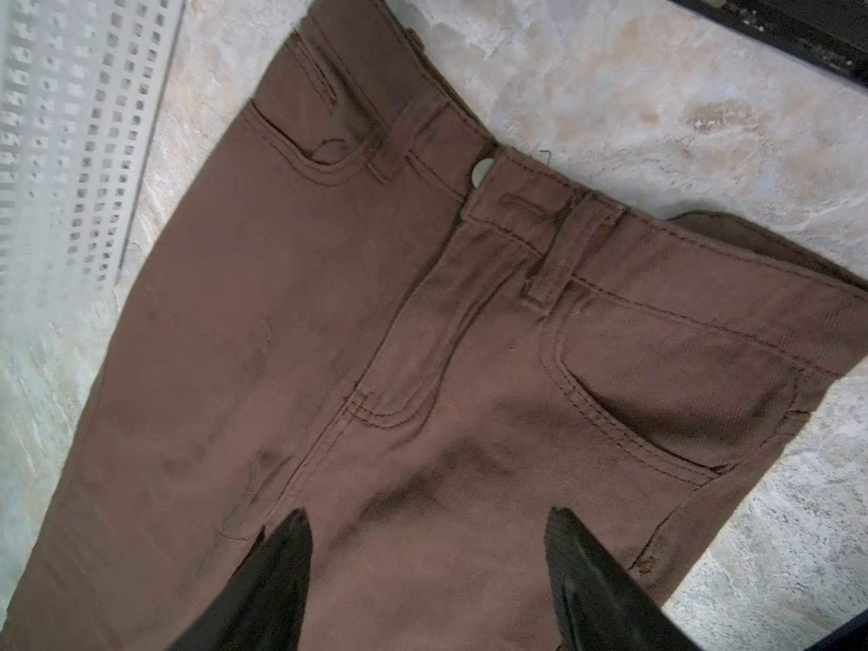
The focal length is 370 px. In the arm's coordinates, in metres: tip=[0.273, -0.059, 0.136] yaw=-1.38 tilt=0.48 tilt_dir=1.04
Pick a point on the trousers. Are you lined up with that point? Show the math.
Trousers: pixel (418, 353)
Going straight down, the gripper lands at: (493, 396)
Gap right in the picture ~ -0.040 m
Gap up in the picture ~ 0.018 m
Picture right, in the arm's axes = (cos(yaw), sin(yaw)) = (cos(-1.38), sin(-1.38)) = (0.190, -0.982)
Picture up, in the arm's axes = (-sin(yaw), cos(yaw)) = (0.982, 0.190)
Move = gap right * picture right + gap up * picture up = -0.040 * (0.190, -0.982) + 0.018 * (0.982, 0.190) = (0.010, 0.043) m
New position = tip + move = (0.273, -0.059) + (0.010, 0.043) = (0.283, -0.016) m
Length of the move = sqrt(0.010**2 + 0.043**2) = 0.044 m
Lined up (within 0.02 m)? 0.044 >= 0.02, so no
